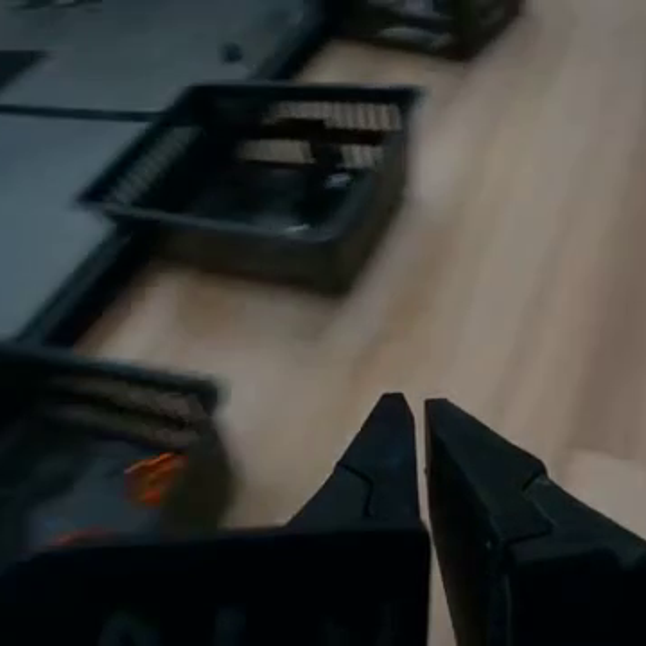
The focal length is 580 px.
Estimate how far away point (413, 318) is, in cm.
26.7
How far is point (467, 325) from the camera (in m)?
0.258
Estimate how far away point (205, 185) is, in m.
0.352
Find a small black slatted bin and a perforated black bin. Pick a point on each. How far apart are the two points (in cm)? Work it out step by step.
Small black slatted bin: at (259, 178), depth ≈ 35.6 cm
Perforated black bin: at (444, 27), depth ≈ 37.9 cm
Difference in the image plane ≈ 15.6 cm
Depth difference = 37.9 - 35.6 = 2.3 cm
Straight-line distance = √(difference in the image plane² + depth difference²) = √(15.6² + 2.3²) = 15.8 cm
